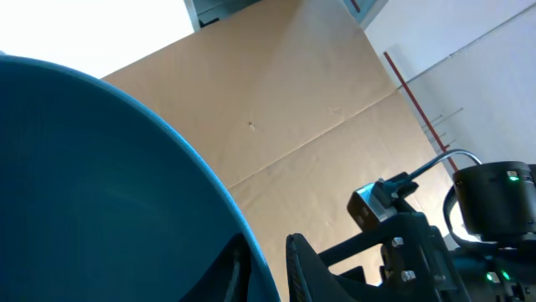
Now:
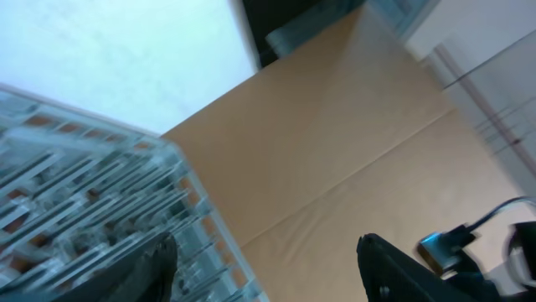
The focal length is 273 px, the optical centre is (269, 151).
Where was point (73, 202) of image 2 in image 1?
out of view
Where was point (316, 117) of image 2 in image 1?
[258, 87]
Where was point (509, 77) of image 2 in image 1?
[443, 88]
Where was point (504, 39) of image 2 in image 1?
[441, 51]
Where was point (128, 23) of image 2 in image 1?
out of view
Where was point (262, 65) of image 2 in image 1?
[202, 24]
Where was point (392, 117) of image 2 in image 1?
[337, 94]
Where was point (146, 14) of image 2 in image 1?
out of view
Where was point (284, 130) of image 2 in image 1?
[222, 98]
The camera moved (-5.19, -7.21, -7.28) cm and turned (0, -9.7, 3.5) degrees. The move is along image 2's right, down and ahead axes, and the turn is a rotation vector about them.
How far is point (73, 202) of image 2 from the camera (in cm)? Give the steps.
In image 1: out of view, so can't triangulate
Depth ≈ 35.1 cm
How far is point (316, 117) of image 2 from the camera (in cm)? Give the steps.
In image 1: (258, 87)
Lens distortion: small
With the camera's turn undone = (258, 87) rotated by (0, 9.7, -3.5) degrees = (300, 86)
Shift in y = 86 - 117 = -31 px
Pixels from centre = 86 - 151 = -65 px
Depth = (focal length · move down - pixels from centre · move ahead) / shift = (273 · (-7.21) - (-65) · (-7.28)) / (-31) = (-1968.33 - 473.2) / (-31) = -2441.53 / (-31) = 78.8 cm
